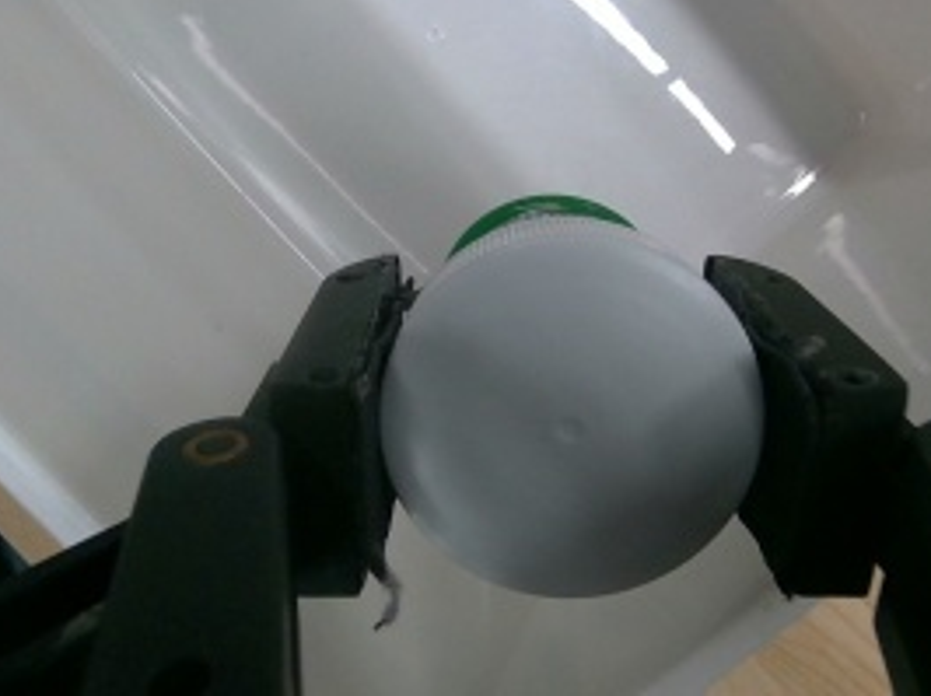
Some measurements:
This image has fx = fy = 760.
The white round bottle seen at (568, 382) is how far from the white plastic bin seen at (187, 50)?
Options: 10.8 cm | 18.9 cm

18.9 cm

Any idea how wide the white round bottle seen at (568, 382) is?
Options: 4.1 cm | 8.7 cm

4.1 cm

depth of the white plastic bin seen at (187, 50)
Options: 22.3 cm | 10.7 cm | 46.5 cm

22.3 cm

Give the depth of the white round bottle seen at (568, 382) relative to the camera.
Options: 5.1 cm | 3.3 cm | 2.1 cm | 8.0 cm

8.0 cm

